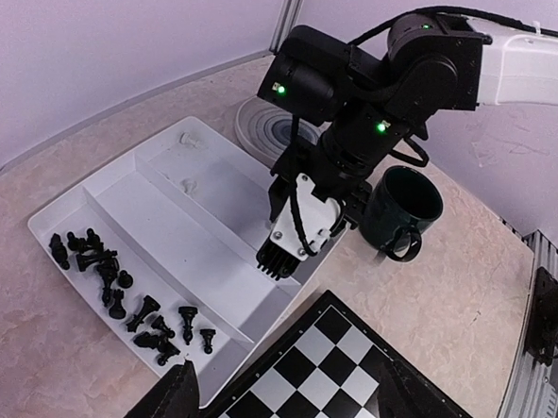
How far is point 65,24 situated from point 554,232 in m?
0.96

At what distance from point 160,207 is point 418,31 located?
327 millimetres

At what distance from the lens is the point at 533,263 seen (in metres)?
0.51

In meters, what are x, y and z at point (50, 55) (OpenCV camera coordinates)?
(-0.308, -0.209, 0.344)

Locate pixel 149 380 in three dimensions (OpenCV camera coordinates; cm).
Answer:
(-12.1, 15.9, 26.6)

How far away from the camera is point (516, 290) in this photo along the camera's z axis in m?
0.45

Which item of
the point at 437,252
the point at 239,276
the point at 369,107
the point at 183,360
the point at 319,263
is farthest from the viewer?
the point at 437,252

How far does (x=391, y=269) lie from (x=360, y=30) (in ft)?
1.64

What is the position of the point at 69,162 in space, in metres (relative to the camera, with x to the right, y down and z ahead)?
(-0.283, -0.063, 0.388)

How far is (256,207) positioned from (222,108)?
0.21 metres

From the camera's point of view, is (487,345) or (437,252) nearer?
(487,345)

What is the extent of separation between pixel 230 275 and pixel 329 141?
177 mm

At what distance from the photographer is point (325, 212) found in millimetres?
297

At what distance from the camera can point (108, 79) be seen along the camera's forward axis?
45.8 centimetres

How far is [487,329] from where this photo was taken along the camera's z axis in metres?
0.39

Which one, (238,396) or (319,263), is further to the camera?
(319,263)

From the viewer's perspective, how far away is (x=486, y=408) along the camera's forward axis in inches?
12.42

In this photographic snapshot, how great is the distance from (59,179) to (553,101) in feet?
1.74

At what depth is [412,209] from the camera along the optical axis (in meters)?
0.43

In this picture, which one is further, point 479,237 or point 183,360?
point 479,237

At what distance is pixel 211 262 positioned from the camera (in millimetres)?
358

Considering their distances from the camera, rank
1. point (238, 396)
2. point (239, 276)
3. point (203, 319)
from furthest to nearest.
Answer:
point (239, 276) → point (203, 319) → point (238, 396)

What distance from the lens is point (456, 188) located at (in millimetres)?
571
